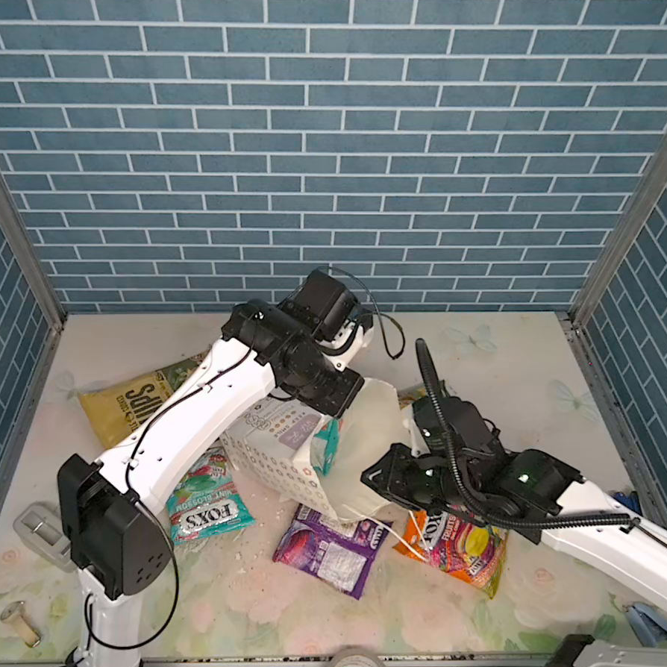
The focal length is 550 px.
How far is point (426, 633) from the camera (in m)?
0.82
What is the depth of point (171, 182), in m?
1.02
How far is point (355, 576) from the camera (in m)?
0.84
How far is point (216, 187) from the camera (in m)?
1.02
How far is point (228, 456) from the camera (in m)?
0.98
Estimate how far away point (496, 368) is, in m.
1.17
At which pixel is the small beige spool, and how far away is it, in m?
(13, 612), 0.815 m
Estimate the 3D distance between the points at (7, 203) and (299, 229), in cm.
55.1
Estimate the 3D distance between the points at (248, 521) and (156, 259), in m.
0.58
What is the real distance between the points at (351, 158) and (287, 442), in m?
0.52
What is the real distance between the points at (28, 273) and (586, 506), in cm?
110.1
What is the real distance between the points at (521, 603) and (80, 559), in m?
0.66
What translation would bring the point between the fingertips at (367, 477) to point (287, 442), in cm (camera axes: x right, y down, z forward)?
-11.4, -4.6, 3.3
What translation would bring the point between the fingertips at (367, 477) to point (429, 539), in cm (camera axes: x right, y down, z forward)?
11.1, 11.9, 9.9
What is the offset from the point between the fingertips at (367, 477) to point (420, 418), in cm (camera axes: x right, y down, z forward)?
3.9, -10.0, -16.2
